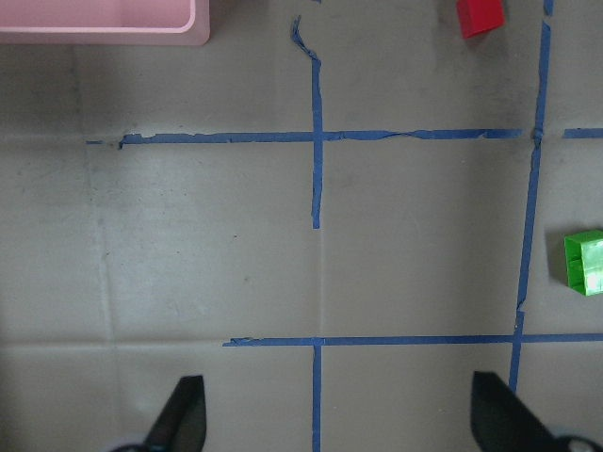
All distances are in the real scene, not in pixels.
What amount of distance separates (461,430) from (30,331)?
1.767 feet

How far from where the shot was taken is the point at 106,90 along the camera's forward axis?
46.0cm

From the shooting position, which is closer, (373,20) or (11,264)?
(373,20)

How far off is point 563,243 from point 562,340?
12.2cm

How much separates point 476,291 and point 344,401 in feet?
0.684

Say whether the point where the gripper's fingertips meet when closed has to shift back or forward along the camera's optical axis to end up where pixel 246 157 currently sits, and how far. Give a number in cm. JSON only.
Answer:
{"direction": "forward", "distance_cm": 31.6}

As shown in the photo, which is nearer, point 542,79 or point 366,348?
point 542,79

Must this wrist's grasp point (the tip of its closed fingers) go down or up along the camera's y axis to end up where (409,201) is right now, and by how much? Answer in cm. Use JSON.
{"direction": "up", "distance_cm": 8.5}

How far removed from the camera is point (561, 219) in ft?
1.611

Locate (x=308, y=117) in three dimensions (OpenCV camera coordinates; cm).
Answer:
(0.1, -11.4, 46.7)

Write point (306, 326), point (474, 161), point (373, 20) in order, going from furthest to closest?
point (306, 326)
point (474, 161)
point (373, 20)

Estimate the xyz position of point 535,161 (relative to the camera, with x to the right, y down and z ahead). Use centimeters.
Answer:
(25.1, -6.8, 47.7)

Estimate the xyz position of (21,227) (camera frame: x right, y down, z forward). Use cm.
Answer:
(-32.2, 0.5, 48.7)

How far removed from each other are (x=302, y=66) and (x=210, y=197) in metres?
0.173

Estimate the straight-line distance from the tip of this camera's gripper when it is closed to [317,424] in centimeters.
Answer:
42.8

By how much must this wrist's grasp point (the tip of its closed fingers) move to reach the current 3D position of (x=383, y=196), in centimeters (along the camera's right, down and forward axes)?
(7.4, -9.0, 32.5)

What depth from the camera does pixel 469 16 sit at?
425mm

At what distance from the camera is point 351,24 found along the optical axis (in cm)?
44.8

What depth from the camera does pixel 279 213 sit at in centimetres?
48.8

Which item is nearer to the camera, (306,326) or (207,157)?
(207,157)

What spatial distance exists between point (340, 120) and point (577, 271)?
314 mm

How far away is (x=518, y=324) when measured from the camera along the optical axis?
1.695ft

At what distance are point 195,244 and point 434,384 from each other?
0.334 meters

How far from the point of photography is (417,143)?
1.552ft

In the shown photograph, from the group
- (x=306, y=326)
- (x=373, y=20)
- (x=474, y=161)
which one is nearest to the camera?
(x=373, y=20)

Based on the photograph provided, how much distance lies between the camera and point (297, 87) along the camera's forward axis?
46.1 cm

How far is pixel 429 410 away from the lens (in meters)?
0.539
